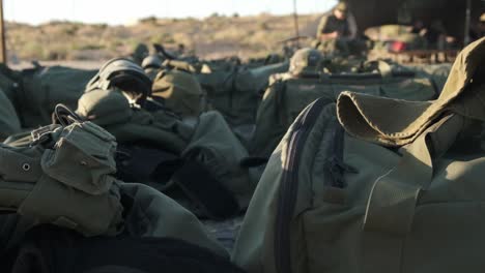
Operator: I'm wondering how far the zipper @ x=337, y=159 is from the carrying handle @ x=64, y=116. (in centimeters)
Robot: ~70.4 centimeters
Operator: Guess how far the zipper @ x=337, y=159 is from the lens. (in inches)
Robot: About 77.4 inches from the camera.
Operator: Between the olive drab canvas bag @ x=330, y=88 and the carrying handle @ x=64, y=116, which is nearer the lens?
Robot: the carrying handle
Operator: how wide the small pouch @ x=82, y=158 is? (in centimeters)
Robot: Looks like 13.9 centimeters.
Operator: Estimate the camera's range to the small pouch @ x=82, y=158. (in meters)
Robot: That's 1.920 meters.
